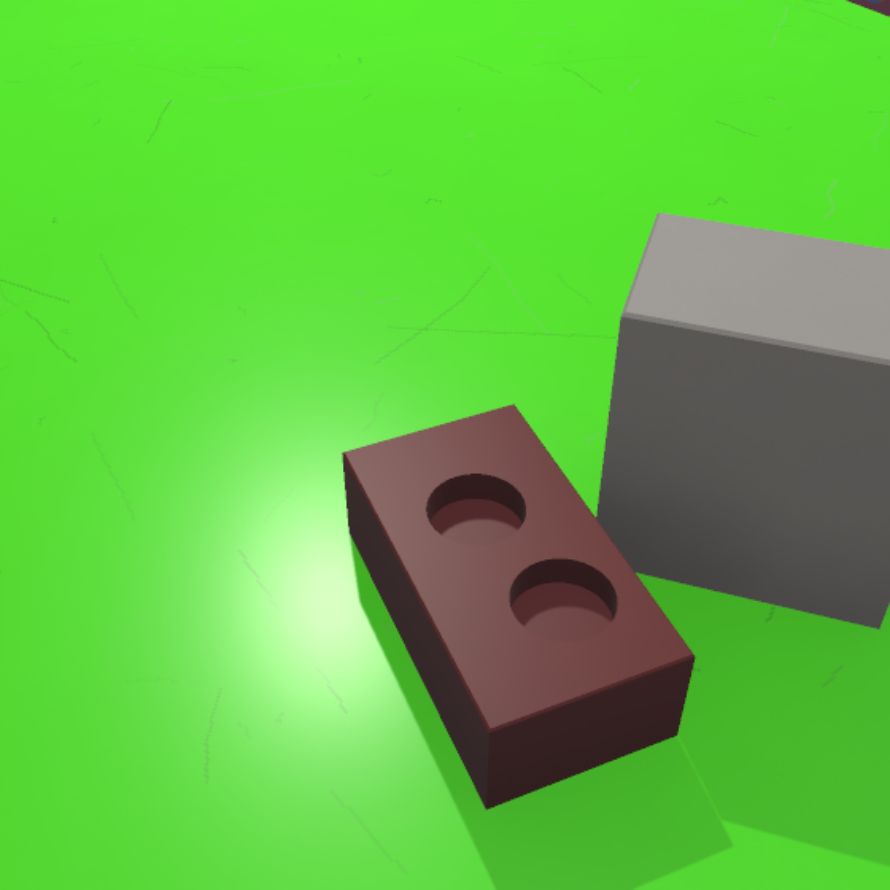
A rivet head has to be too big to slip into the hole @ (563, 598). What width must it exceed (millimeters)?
23
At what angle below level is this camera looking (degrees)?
43
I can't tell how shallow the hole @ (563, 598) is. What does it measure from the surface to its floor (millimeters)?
8
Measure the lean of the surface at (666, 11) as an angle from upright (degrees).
90
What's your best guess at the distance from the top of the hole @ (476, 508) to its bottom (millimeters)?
8
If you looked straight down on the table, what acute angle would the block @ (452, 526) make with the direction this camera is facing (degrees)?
23
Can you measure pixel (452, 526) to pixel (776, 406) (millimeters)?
79
